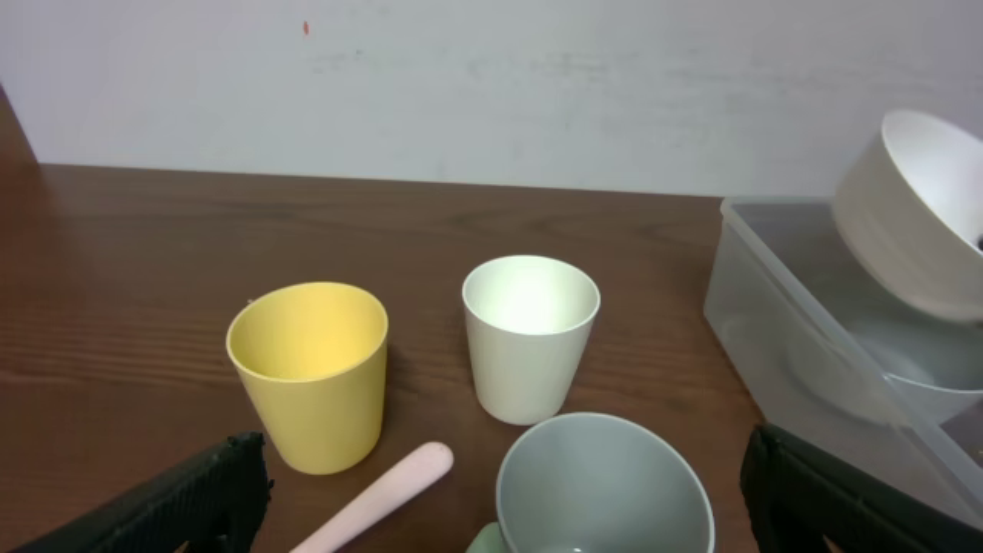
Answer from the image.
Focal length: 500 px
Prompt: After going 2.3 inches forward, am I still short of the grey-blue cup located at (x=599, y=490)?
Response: yes

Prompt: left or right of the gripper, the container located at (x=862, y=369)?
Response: That's right.

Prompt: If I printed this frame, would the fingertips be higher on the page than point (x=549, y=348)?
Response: No.

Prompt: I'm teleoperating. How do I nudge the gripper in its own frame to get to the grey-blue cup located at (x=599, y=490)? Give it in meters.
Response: In the end effector's own frame, reaching the grey-blue cup located at (x=599, y=490) takes a move of 0.047 meters right, 0.109 meters down and 0.085 meters forward.

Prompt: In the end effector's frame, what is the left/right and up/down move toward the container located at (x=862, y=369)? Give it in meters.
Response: To line the gripper up with the container located at (x=862, y=369) in its own frame, it should move 0.165 meters right and 0.062 meters down.

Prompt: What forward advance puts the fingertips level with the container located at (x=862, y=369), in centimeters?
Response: 11.0 centimeters forward.

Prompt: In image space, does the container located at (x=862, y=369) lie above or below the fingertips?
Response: In the camera image, the container located at (x=862, y=369) is above the fingertips.

